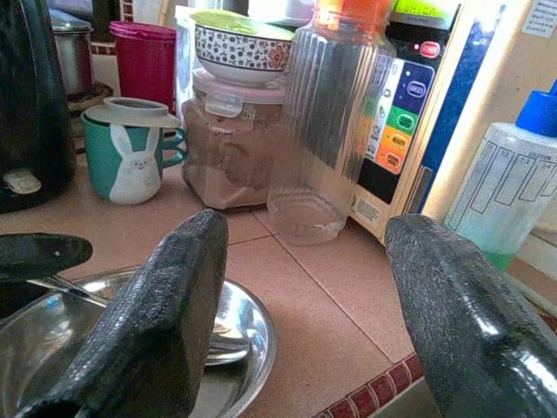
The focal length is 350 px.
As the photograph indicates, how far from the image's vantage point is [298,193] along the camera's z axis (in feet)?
1.229

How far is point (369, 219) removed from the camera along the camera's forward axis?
381mm

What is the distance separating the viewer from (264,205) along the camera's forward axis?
43.0cm

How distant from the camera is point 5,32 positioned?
0.840 feet

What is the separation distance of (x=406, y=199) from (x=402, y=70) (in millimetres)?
119

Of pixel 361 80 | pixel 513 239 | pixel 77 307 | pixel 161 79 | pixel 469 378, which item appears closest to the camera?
pixel 469 378

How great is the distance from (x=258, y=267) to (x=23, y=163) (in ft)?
0.797

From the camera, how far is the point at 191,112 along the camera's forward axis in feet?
1.264

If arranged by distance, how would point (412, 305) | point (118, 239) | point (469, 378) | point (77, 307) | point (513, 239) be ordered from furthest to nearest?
1. point (118, 239)
2. point (513, 239)
3. point (77, 307)
4. point (412, 305)
5. point (469, 378)

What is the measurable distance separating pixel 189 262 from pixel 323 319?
0.253 m

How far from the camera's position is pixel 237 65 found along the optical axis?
0.340m

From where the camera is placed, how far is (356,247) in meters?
0.397

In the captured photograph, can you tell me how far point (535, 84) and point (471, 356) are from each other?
30.5 centimetres

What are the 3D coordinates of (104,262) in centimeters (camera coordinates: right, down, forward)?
(-15.9, 5.2, 31.5)

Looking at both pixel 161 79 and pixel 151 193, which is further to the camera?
pixel 161 79

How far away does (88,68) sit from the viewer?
0.526 meters

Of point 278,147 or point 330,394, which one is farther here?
point 278,147

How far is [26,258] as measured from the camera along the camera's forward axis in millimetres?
181

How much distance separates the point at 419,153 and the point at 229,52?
0.201 metres

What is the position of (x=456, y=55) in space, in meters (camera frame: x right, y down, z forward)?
(0.139, -0.118, 0.274)

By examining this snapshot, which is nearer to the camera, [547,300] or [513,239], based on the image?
[513,239]

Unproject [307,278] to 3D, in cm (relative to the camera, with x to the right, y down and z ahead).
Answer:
(2.7, 7.2, 34.2)

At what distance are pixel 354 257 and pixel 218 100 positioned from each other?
21.9 centimetres
